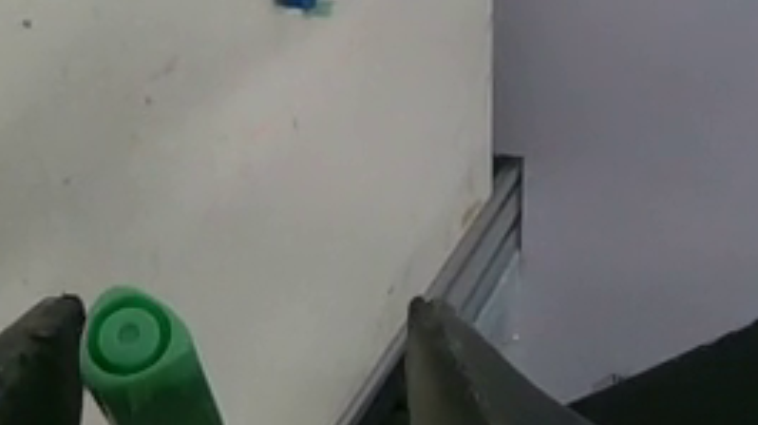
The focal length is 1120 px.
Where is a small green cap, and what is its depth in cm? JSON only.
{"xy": [138, 360], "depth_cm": 11.9}
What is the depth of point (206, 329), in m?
0.40
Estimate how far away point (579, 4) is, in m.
0.76
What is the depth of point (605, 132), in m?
0.78
